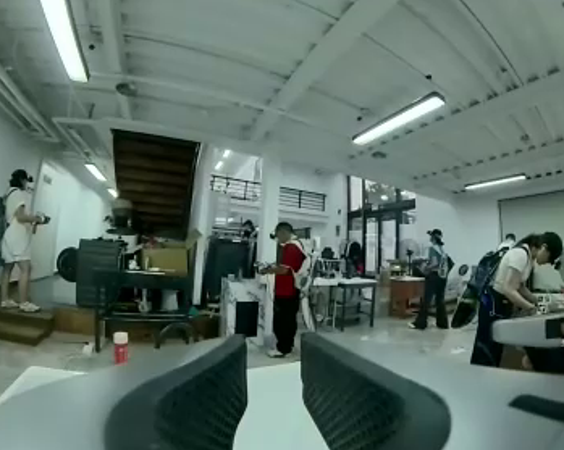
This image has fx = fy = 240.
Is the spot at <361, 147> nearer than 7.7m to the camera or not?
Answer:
Yep
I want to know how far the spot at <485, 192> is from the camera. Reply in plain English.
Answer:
Depth: 4.63m.
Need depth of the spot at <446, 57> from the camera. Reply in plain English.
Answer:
The depth is 1.63m.
